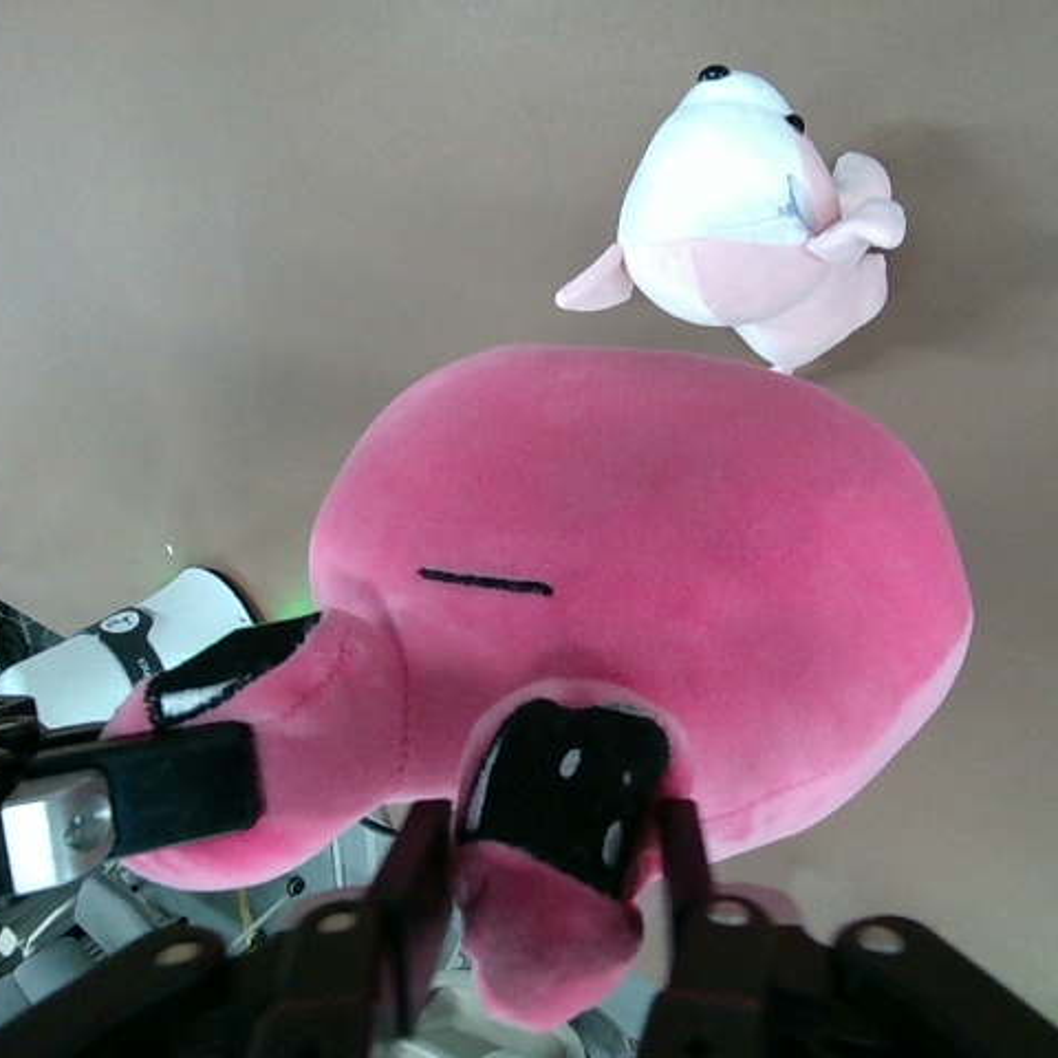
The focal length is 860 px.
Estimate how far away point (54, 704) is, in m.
0.83
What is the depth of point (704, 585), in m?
0.19
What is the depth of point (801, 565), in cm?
19.4
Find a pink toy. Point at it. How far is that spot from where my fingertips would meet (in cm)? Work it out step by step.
Where the fingertips would meet: at (551, 843), depth: about 16.4 cm
Pink toy: at (618, 578), depth: about 18.9 cm
Forward = object depth - fingertip depth = 18.9 - 16.4 = 2.5 cm
Right of the fingertips: about 1.3 cm
Down from the fingertips: about -5.0 cm
Distance = sqrt(forward^2 + right^2 + down^2) = sqrt(2.5^2 + 1.3^2 + (-5.0)^2) = 5.7 cm
